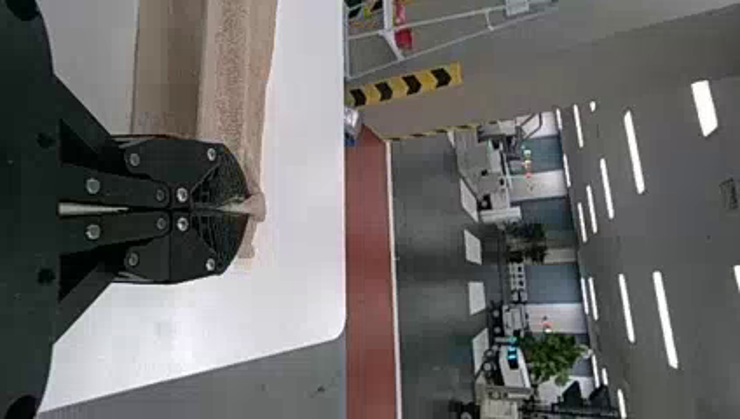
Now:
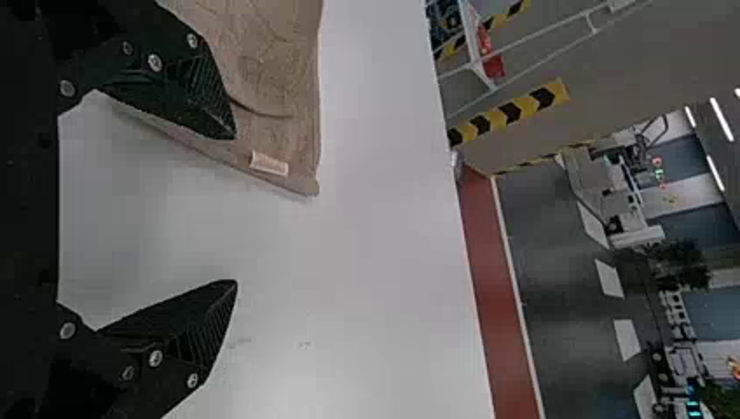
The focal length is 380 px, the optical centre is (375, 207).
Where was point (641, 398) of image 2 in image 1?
[477, 345]
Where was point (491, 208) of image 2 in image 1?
[382, 170]
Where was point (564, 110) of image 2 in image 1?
[458, 92]
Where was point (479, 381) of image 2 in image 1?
[338, 284]
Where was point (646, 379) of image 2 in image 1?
[484, 330]
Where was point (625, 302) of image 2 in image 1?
[481, 268]
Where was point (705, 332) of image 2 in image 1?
[535, 297]
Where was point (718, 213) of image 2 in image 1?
[562, 204]
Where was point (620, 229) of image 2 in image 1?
[489, 206]
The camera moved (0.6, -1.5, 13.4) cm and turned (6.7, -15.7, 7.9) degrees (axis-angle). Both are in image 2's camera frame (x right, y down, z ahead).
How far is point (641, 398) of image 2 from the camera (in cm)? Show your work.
Match in image 1: (477, 345)
Lens distortion: small
With the camera's turn undone = (477, 345) rotated by (-6.7, 15.7, -7.9) degrees = (637, 394)
Parallax in x = 637 - 641 = -4 px, too small to triangulate
Depth ~ 542.2 cm
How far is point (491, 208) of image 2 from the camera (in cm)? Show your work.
Match in image 1: (382, 170)
Lens distortion: small
With the camera's turn undone = (382, 170) rotated by (-6.7, 15.7, -7.9) degrees = (487, 206)
Parallax in x = 487 - 491 = -4 px, too small to triangulate
Depth ~ 300.8 cm
